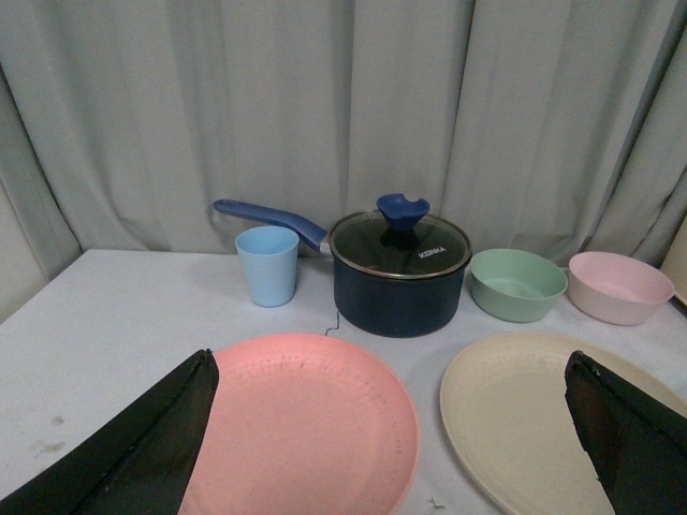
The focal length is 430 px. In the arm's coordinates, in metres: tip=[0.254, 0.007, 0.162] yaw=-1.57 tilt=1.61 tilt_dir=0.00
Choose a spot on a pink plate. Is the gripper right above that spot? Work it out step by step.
Pink plate: at (301, 424)
Where the gripper would land: below the picture
Offset right in the picture ≈ -0.037 m
Offset up in the picture ≈ 0.198 m
Picture right, in the arm's axes = (cos(yaw), sin(yaw)) = (cos(-1.57), sin(-1.57)) = (0.001, -1.000)
Picture up, in the arm's axes = (-sin(yaw), cos(yaw)) = (1.000, 0.001)
Move = offset right · picture right + offset up · picture up = -0.037 · (0.001, -1.000) + 0.198 · (1.000, 0.001) = (0.198, 0.037) m
Target = tip + move = (0.254, 0.007) + (0.198, 0.037) = (0.452, 0.044) m
Distance to move = √(0.198² + 0.037²) = 0.201 m
Lined up (within 0.02 m)? 0.201 ≥ 0.02, so no
